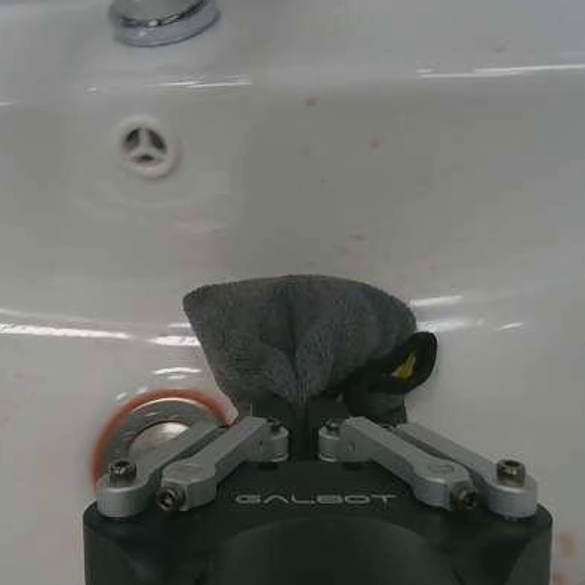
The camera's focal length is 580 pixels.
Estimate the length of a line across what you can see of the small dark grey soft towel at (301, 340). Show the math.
True span ≈ 8.4 cm
Edges: (204, 350), (414, 330)
Span in pixels = √((414 − 204)² + (350 − 330)²) = 211 px
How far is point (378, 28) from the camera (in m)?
0.24
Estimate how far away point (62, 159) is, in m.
0.25
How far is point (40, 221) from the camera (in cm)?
26.6
